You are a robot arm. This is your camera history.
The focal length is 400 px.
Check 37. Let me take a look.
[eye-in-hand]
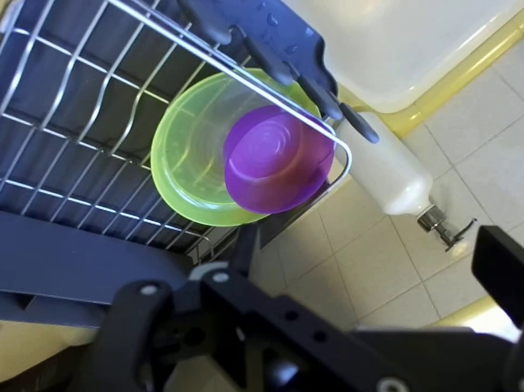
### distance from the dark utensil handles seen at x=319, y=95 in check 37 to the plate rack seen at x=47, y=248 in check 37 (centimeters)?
roughly 33.7 cm

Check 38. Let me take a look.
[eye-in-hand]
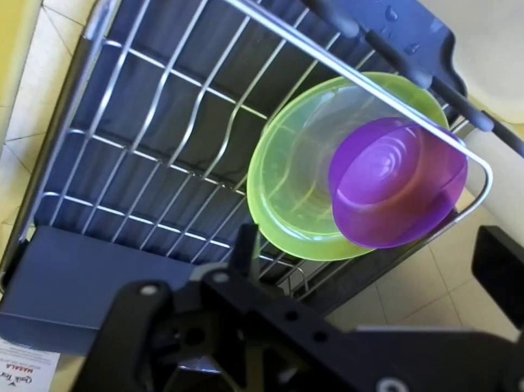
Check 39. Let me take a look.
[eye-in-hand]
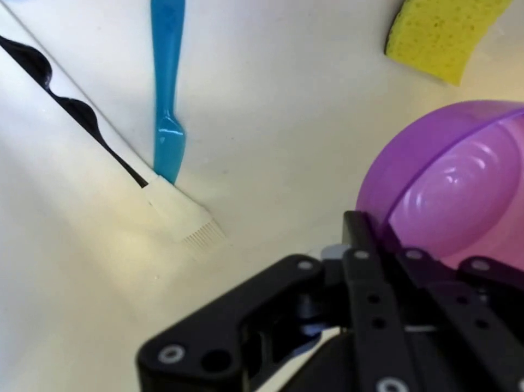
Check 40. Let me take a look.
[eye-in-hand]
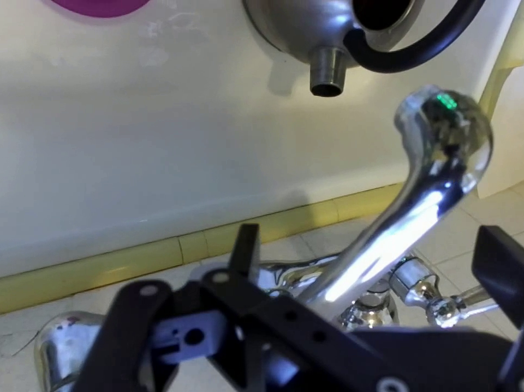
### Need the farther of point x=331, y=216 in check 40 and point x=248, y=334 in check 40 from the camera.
point x=331, y=216 in check 40

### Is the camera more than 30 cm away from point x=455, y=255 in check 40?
yes

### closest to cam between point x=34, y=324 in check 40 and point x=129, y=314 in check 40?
point x=129, y=314 in check 40

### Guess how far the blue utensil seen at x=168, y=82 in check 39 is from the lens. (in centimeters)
roughly 29.9 cm

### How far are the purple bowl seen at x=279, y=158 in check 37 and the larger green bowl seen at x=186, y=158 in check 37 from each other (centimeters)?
roughly 10.4 cm

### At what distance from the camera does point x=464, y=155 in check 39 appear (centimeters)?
roughly 19.1 cm

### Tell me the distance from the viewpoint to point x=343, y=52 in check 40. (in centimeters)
roughly 39.1 cm

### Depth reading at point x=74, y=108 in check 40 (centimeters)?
roughly 42.7 cm

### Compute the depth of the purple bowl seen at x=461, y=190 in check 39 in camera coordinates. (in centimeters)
roughly 19.8 cm

